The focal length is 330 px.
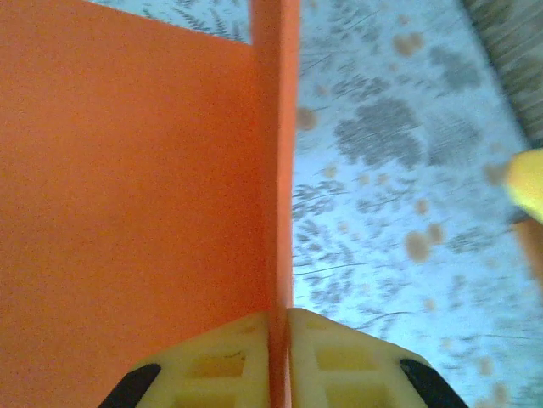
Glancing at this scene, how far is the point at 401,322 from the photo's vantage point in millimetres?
358

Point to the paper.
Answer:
(127, 170)

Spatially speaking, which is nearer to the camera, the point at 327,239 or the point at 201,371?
the point at 201,371

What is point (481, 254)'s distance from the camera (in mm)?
446

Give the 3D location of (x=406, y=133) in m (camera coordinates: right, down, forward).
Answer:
(0.179, -0.096, 0.446)

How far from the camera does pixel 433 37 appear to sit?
54.0cm

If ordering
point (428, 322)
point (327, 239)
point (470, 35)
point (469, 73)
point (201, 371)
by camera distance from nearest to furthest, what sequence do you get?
point (201, 371)
point (327, 239)
point (428, 322)
point (469, 73)
point (470, 35)

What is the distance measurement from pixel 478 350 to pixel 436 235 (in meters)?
0.144

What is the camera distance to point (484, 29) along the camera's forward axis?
0.634 m

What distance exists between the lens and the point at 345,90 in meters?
0.418

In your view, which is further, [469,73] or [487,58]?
[487,58]

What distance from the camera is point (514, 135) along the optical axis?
0.568 meters

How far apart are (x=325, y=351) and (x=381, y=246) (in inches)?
12.74

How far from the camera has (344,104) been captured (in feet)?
1.343

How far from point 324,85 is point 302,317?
36.8cm

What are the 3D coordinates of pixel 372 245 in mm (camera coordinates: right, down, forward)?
(109, 45, 369)

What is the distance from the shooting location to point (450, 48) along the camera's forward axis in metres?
0.556

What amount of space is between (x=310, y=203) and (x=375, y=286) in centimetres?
11.5
